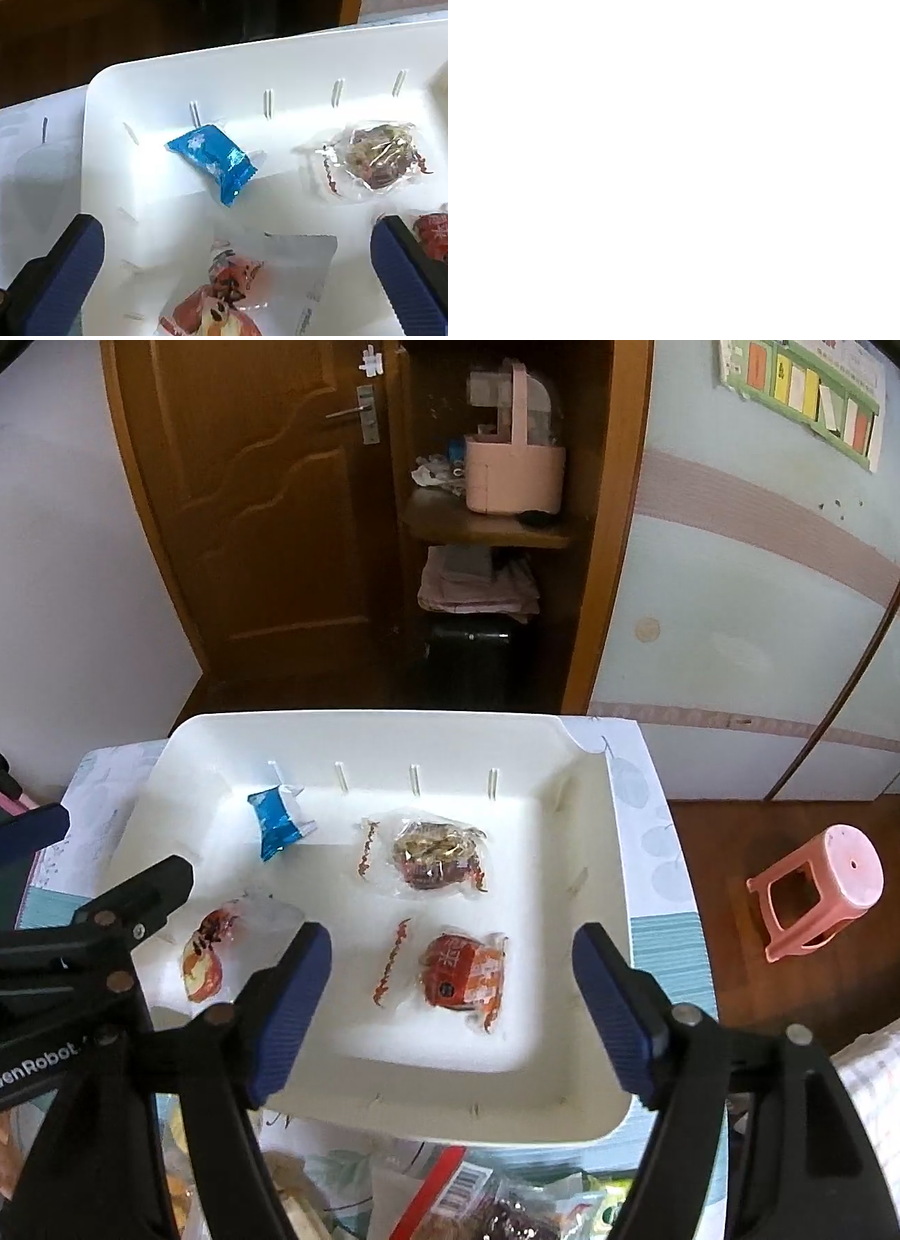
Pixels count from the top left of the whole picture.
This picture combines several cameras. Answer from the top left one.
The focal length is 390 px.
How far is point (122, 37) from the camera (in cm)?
133.3
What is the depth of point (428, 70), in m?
0.310
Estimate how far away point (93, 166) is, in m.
0.226
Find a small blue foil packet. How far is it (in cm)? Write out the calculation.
Pixel: (214, 162)
Edge pixels: (187, 132), (243, 187)
Size in pixels = sqrt((243 - 187)^2 + (187 - 132)^2) = 78 px
Real size: about 6.0 cm
Distance = focal length * real size / size in pixels = 390 * 6.0 / 78 = 30.0 cm
